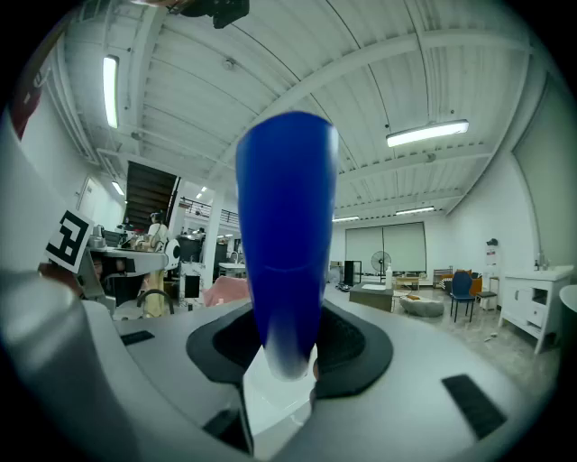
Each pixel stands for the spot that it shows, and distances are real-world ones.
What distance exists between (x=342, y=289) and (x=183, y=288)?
481.3 cm

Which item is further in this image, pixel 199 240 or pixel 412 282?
pixel 412 282

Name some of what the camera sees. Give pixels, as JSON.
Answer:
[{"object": "blue bottle", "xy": [284, 243]}]

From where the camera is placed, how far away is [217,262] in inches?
127.28

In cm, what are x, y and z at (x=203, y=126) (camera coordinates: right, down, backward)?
(-137.8, -160.2, -161.7)

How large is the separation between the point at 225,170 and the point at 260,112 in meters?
1.763

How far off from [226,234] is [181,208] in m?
3.543

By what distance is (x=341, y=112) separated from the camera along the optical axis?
54.57 inches

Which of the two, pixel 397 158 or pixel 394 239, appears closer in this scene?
pixel 397 158

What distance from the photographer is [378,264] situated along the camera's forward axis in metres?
4.726

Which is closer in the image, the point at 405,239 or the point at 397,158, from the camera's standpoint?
the point at 397,158

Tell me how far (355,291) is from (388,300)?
0.370 metres

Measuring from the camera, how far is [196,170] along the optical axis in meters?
2.655

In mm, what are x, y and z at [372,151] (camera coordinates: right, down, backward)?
(1405, -1344, -1962)

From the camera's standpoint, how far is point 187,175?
255.0 centimetres

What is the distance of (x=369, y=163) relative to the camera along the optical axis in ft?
7.533

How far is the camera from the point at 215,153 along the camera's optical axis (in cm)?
228.6

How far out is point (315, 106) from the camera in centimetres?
135.6
